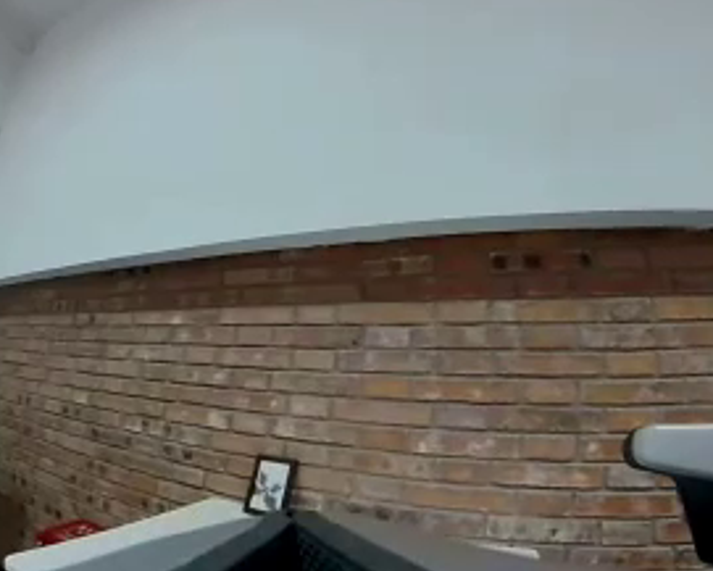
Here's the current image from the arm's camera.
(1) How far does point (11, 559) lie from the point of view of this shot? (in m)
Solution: 0.395 m.
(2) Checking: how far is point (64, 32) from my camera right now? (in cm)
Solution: 175.9 cm.
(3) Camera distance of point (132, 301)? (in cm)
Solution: 121.5 cm.
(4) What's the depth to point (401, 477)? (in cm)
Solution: 84.5 cm.
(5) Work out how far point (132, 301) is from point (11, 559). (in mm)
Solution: 937 mm.
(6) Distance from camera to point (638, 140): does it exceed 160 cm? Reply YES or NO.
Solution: NO.
